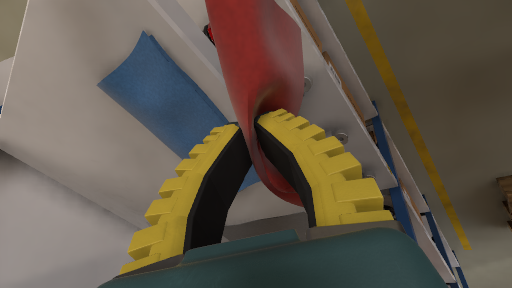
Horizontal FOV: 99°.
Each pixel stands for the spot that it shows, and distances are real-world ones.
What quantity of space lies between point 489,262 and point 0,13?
4067mm

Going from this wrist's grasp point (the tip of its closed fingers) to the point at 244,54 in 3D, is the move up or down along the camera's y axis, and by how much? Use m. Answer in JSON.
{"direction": "up", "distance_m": 0.039}

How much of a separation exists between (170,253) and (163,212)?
0.020 m

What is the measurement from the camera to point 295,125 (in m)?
0.109

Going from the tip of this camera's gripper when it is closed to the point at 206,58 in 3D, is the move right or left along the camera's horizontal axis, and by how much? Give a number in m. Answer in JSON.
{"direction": "left", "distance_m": 0.041}

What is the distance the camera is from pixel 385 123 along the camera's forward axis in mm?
1246

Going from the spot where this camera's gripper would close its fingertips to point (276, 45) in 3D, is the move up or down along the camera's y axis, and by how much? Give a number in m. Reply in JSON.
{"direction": "up", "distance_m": 0.050}

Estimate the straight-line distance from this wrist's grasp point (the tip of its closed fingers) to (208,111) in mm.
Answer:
96

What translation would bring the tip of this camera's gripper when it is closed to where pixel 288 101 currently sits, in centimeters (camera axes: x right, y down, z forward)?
(2.1, -2.3, -0.4)

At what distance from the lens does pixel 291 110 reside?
0.144m

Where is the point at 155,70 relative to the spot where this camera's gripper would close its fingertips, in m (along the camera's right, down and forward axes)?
(-0.089, -0.063, 0.058)

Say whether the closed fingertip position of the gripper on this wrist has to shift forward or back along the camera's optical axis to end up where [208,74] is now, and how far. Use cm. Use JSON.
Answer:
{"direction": "forward", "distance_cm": 5.4}

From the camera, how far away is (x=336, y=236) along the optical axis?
0.048 meters

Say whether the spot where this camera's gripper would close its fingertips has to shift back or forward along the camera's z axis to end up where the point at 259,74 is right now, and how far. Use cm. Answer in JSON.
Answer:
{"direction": "back", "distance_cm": 3.4}

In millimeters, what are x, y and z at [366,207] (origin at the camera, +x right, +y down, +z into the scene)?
(33, 19, 66)

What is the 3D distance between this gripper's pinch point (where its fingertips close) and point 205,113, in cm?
9.9

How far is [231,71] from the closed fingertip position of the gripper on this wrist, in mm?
46

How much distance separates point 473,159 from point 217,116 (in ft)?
5.508

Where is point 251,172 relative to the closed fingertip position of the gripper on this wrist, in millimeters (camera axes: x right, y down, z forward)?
(-5, 38, 131)

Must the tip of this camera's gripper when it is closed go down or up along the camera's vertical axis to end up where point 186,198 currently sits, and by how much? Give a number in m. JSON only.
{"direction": "down", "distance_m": 0.025}
